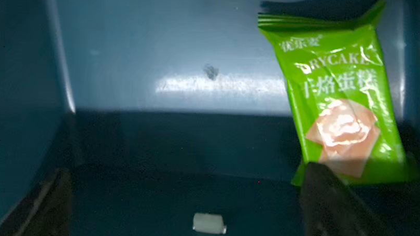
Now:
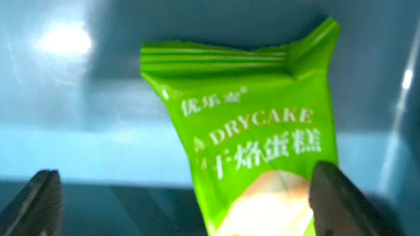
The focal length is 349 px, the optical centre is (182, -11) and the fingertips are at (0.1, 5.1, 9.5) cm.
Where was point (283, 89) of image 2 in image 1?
[346, 37]
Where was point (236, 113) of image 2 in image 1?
[317, 54]
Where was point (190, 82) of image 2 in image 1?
[286, 32]
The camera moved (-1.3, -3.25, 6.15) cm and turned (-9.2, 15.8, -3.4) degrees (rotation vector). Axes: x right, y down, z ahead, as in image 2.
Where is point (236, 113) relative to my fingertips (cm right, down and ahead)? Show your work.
Same point in image 1: (317, 54)
Lens distortion: small
Corrected for the turn = (317, 54) rotated by (9.2, -15.8, 3.4) degrees = (211, -1)
Shift in y = -1 - 113 = -114 px
Pixels from centre = -1 - (-11) = 10 px
Depth = (focal length · move down - pixels from centre · move ahead) / shift = (349 · (-3.25) - 10 · 6.15) / (-114) = (-1134.25 - 61.5) / (-114) = -1195.75 / (-114) = 10.5 cm
Right of the camera ≈ 1.6 cm
Down from the camera ≈ 3.5 cm
From the fingertips = (right, down, depth) - fingertips = (1.6, 3.5, 10.5) - (0.1, 5.1, 9.5) = (1.5, -1.6, 1.0) cm
Would the fingertips close on that exact spot? no
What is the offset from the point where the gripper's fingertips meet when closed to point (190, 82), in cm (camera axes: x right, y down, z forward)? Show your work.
Same point in image 1: (286, 32)
Lens distortion: small
Corrected for the turn = (286, 32) rotated by (9.2, -15.8, 3.4) degrees = (185, -22)
Shift in y = -22 - 82 = -104 px
Pixels from centre = -22 - (-11) = -11 px
Depth = (focal length · move down - pixels from centre · move ahead) / shift = (349 · (-3.25) - (-11) · 6.15) / (-104) = (-1134.25 - (-67.65)) / (-104) = -1066.6 / (-104) = 10.3 cm
Right of the camera ≈ 0.2 cm
Down from the camera ≈ 2.5 cm
From the fingertips = (right, down, depth) - fingertips = (0.2, 2.5, 10.3) - (0.1, 5.1, 9.5) = (0.1, -2.6, 0.8) cm
Would the fingertips close on that exact spot? no
